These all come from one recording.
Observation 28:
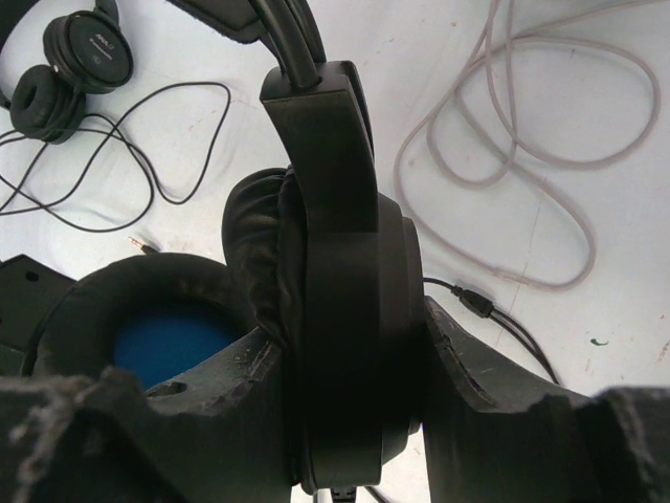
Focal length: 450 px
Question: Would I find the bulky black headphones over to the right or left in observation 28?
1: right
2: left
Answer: 2

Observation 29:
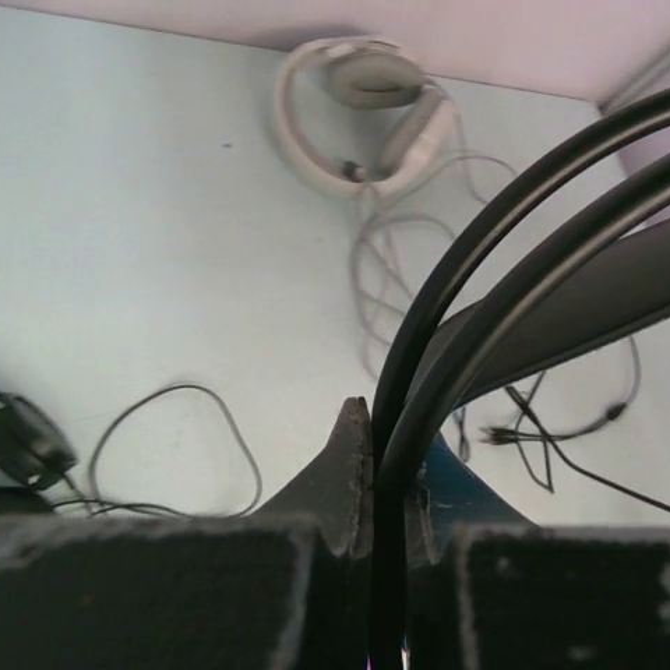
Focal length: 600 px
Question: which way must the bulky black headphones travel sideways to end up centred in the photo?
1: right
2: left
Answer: 1

